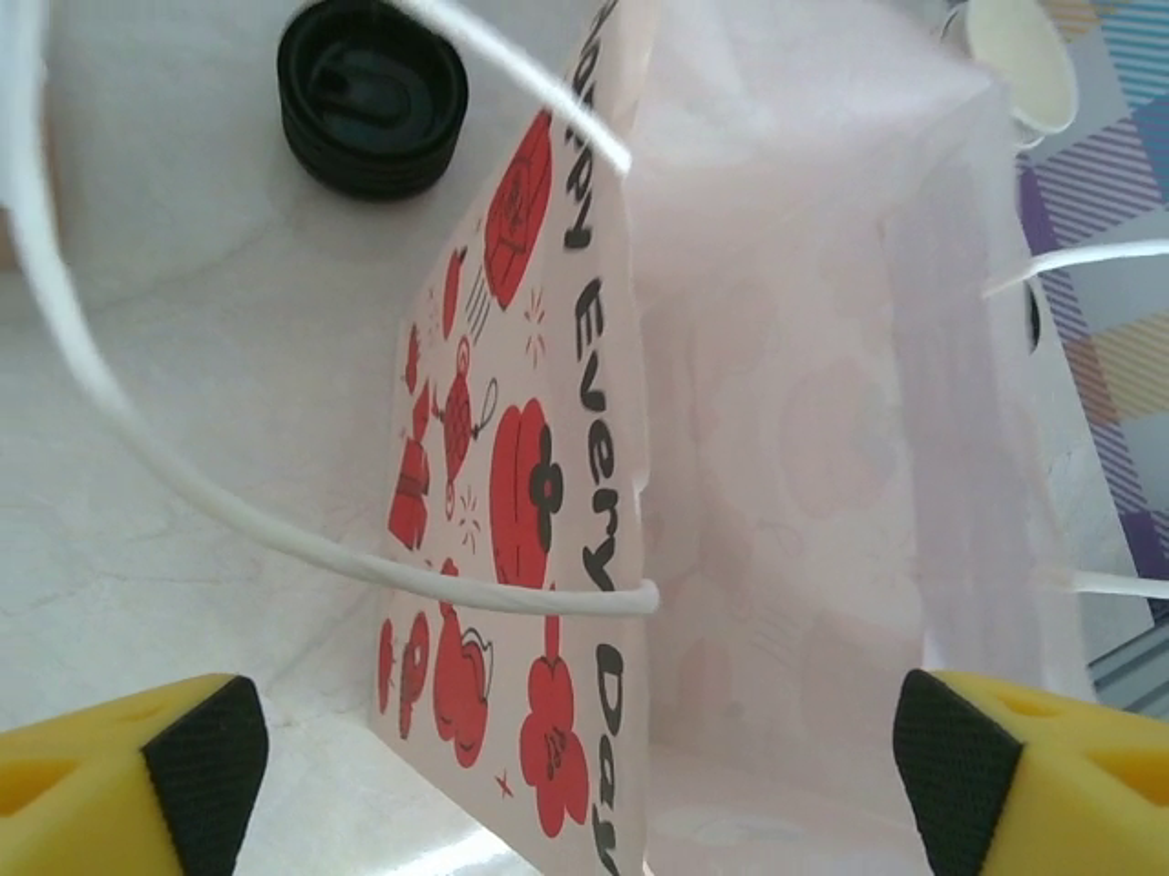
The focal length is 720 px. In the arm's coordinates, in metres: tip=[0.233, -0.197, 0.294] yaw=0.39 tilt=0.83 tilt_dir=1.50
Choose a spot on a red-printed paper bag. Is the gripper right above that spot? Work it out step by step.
Red-printed paper bag: pixel (530, 475)
Spot straight below the gripper: (316, 660)
Gap right in the image ≈ 0.020 m
Gap up in the image ≈ 0.047 m
Image right, in the arm's axes = (cos(yaw), sin(yaw)) = (cos(0.39), sin(0.39)) = (0.925, 0.380)
Image up, in the arm's axes = (-sin(yaw), cos(yaw)) = (-0.380, 0.925)
Move = gap right · image right + gap up · image up = 0.020 · (0.925, 0.380) + 0.047 · (-0.380, 0.925) = (0.001, 0.051) m
Goal = tip + move = (0.233, -0.197) + (0.001, 0.051) = (0.234, -0.146) m
Length of the move = √(0.001² + 0.051²) = 0.051 m
Lined up (within 0.02 m)? 0.051 ≥ 0.02, so no
